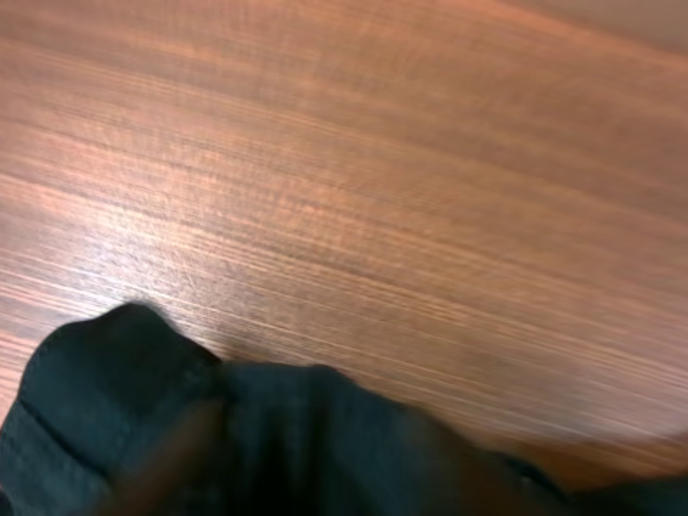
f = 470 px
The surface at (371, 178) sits 23.5 cm from the camera.
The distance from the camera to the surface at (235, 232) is 22.2 cm.
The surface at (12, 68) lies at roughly 23.2 cm from the camera.
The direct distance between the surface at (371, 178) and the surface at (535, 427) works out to 13.8 cm.
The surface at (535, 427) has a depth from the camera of 21.4 cm.
